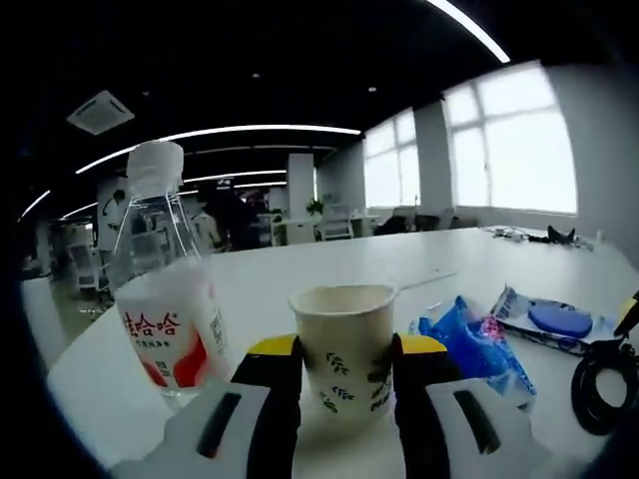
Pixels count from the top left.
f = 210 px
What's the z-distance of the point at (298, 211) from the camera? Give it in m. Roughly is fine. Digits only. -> 5.5
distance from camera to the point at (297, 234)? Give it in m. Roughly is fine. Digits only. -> 3.0
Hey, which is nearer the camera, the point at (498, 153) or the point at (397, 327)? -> point at (397, 327)
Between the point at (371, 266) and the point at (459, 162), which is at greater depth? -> point at (459, 162)
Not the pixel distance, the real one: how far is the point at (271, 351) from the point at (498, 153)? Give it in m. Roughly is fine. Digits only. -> 2.8
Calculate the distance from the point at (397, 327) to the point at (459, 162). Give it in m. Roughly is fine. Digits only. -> 2.9
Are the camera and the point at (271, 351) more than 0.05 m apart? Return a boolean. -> True
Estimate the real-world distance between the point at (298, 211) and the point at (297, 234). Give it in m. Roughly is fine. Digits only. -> 2.7
